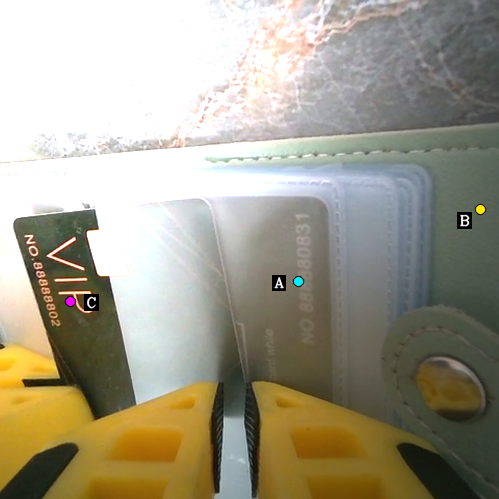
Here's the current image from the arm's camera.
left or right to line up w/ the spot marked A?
right

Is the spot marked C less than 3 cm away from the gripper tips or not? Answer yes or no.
no

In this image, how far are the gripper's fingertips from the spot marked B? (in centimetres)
6.4

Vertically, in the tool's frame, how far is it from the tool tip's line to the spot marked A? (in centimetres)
3.2 up

